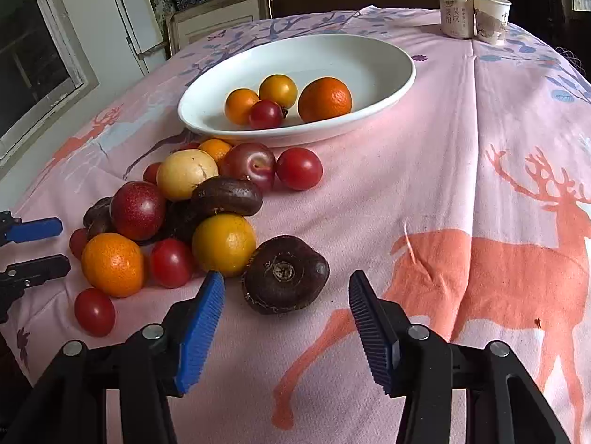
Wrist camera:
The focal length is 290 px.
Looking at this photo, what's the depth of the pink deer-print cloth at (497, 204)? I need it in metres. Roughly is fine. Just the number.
0.15
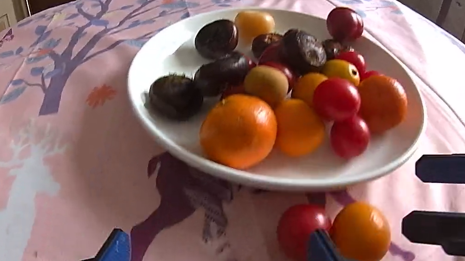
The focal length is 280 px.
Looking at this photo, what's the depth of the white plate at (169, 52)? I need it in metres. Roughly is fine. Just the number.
0.26
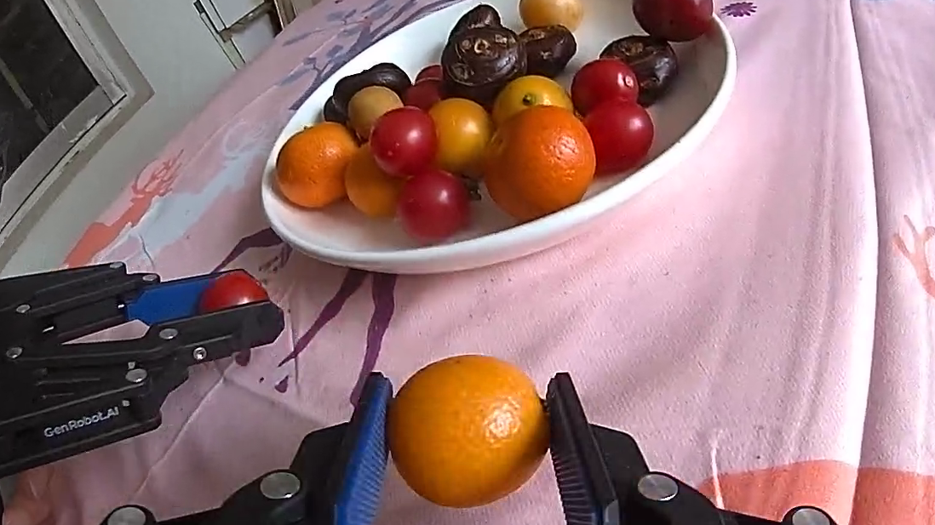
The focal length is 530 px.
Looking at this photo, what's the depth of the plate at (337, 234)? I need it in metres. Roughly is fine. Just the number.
0.24
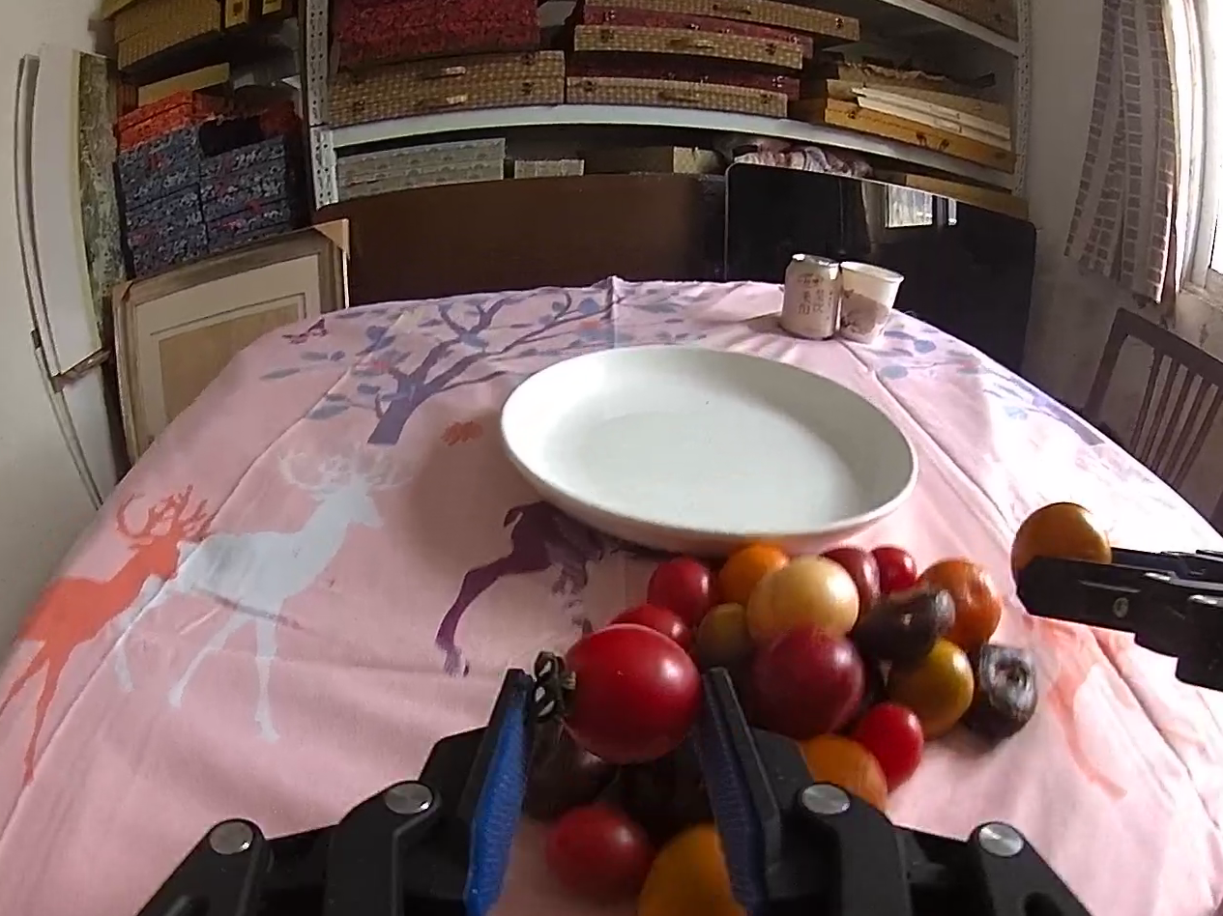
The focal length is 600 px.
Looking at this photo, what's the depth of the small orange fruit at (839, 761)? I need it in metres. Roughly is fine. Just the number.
0.16
